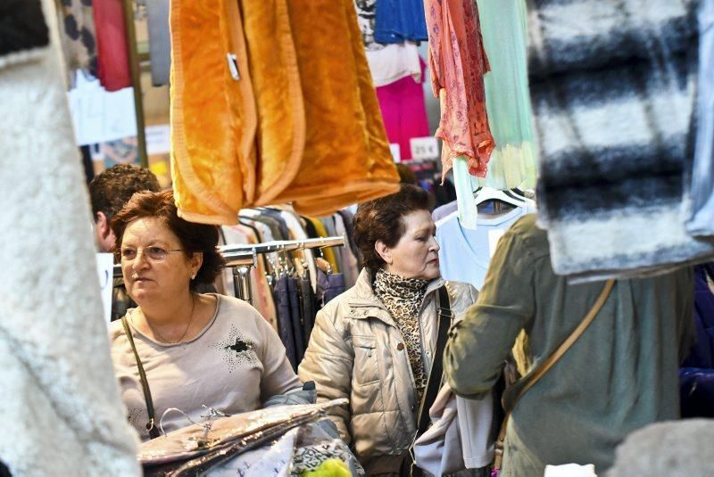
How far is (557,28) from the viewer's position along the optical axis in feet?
4.57

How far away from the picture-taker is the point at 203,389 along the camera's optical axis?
2.98 meters

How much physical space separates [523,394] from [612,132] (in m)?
1.24

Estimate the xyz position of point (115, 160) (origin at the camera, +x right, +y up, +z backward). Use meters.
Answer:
(-1.29, 0.42, -4.79)

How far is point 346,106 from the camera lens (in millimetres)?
1891

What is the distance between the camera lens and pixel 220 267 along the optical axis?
342cm

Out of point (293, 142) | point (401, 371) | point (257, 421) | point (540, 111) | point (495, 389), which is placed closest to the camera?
point (540, 111)

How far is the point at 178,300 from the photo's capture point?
315 cm

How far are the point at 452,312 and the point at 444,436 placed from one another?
0.71 meters

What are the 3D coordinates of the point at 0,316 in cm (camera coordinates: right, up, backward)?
(-43, -9, -108)

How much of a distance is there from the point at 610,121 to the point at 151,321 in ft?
6.98

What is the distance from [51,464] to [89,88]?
13.4 feet

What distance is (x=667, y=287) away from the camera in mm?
2408

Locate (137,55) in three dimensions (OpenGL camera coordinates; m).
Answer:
(-1.20, 1.00, -4.91)

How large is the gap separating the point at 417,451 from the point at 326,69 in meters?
1.70

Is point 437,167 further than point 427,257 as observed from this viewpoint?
Yes

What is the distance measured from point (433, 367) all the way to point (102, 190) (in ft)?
5.21

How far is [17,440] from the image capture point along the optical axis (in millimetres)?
1056

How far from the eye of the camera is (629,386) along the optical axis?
7.75ft

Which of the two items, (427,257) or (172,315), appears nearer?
(172,315)

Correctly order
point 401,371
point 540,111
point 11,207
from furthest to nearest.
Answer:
point 401,371
point 540,111
point 11,207

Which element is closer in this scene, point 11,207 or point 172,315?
point 11,207

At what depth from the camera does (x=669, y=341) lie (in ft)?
7.95
